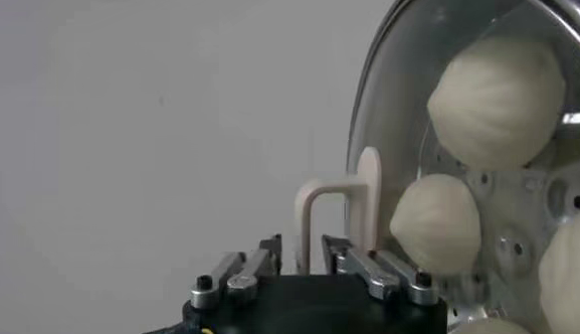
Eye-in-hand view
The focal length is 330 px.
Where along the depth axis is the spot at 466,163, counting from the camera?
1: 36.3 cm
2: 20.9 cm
2
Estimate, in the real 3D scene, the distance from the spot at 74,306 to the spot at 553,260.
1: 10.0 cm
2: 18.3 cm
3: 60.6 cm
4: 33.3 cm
3
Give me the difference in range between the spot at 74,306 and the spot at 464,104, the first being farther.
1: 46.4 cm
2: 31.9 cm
2
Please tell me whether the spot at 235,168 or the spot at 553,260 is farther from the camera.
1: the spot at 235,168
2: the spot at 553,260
1
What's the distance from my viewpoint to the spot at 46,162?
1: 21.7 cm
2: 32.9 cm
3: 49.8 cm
3
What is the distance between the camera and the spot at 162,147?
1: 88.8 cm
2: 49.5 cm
2
